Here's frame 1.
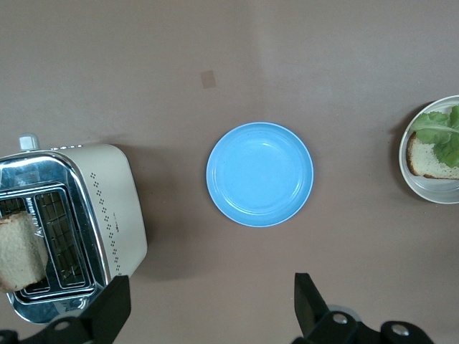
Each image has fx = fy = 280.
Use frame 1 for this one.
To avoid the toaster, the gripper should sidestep right.
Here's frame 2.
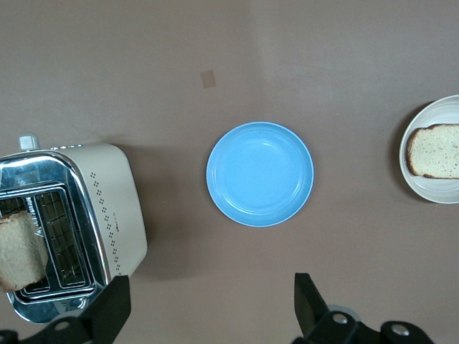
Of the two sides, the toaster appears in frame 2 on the left.
